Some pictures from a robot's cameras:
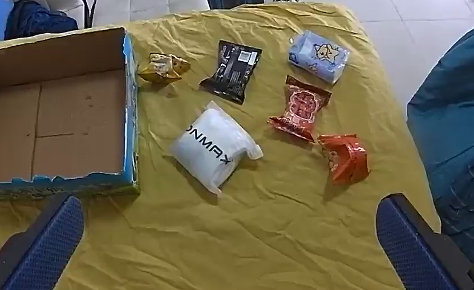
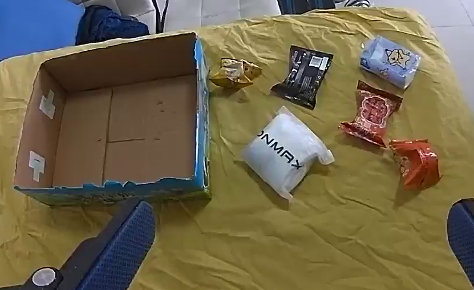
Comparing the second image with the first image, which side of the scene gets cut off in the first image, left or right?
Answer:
left
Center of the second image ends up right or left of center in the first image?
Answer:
left
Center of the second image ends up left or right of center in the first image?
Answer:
left
